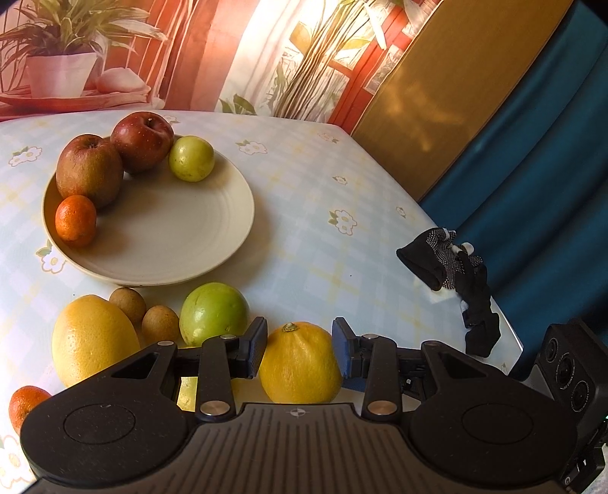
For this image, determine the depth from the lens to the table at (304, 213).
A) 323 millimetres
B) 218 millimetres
A)
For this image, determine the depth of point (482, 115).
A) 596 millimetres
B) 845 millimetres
A)
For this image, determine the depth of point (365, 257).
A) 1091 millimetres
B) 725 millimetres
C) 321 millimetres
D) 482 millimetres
C)
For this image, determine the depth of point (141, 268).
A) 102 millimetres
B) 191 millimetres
B)
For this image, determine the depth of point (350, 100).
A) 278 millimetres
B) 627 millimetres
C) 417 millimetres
B)
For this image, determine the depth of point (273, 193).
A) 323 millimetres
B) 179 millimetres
A)
